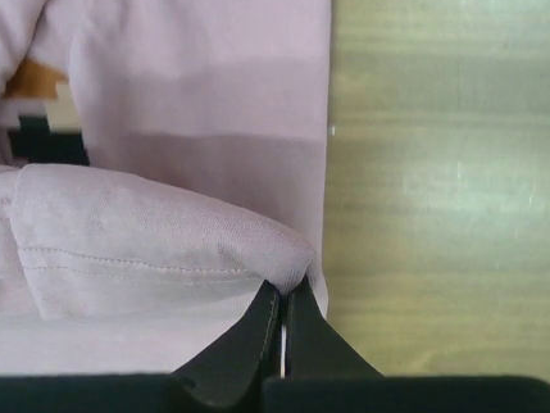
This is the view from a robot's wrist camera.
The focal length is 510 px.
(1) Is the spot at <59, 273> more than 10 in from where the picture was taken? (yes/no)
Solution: No
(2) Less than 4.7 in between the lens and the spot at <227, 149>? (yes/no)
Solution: No
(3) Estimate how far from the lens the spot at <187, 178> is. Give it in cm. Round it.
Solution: 22
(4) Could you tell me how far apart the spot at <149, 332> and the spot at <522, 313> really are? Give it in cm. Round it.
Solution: 18
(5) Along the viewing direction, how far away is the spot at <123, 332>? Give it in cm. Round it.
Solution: 24
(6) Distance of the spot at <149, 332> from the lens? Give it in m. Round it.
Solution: 0.24
